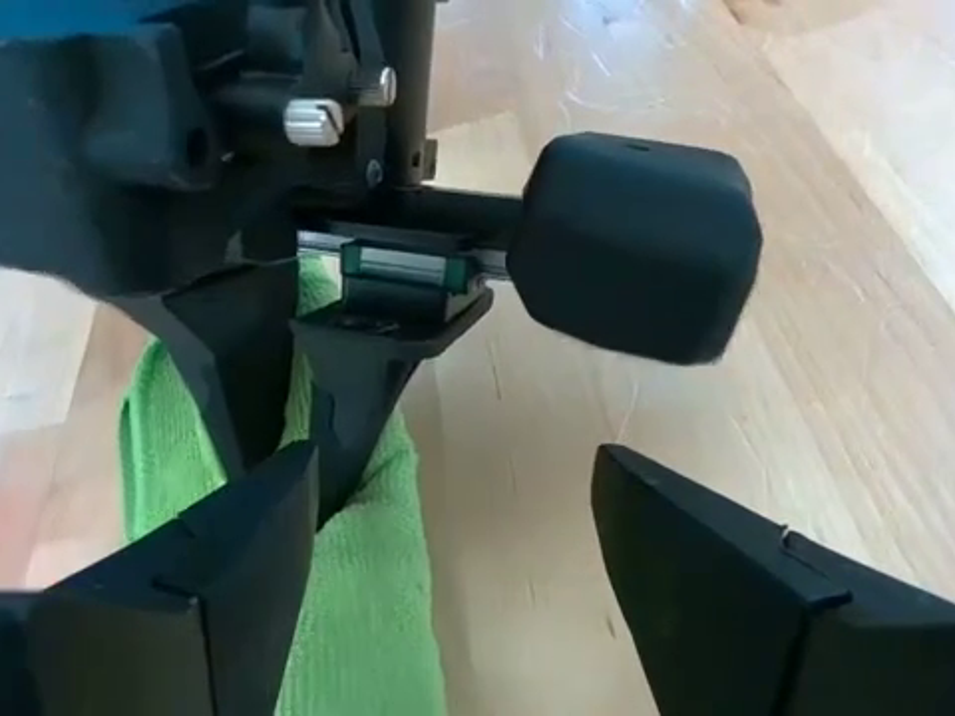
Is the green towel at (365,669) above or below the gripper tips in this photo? Below.
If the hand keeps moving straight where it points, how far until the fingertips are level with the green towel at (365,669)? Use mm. Around 23 mm.
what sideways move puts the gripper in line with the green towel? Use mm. Left 18 mm.
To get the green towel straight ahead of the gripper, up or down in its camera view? Down.
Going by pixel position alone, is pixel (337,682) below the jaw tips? Yes.
